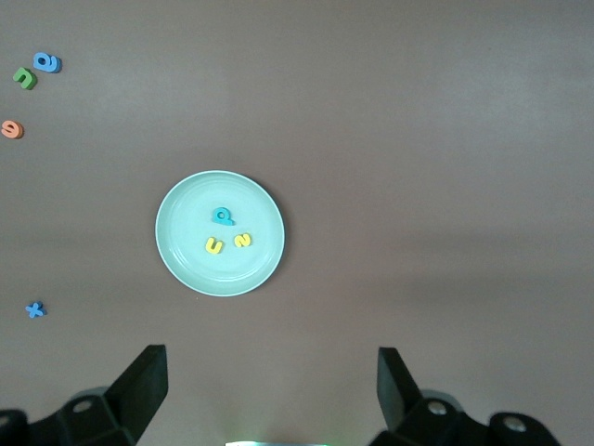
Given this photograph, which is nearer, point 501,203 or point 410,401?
point 410,401

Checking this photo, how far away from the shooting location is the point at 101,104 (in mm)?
537

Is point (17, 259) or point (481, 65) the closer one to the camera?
point (481, 65)

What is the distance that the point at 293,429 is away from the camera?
0.651 metres

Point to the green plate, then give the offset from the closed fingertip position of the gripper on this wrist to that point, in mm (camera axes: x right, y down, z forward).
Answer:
[181,260], offset (-179, -2, 412)

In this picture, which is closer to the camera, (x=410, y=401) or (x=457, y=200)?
(x=410, y=401)

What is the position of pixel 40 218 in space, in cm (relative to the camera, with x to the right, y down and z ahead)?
(-42.1, -0.9, 57.8)

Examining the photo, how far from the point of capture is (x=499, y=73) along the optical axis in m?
0.515

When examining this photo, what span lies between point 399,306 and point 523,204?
250 millimetres

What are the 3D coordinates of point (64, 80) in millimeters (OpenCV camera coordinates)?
(-351, -215, 531)

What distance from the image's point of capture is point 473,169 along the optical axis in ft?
1.787

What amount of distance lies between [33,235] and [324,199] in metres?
0.479

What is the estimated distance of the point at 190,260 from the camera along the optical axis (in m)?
0.579

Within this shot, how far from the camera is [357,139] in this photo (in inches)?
21.24

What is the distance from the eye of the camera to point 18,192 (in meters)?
0.569

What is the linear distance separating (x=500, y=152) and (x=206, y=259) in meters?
0.485

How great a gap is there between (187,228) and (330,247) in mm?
230

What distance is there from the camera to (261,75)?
1.716 feet
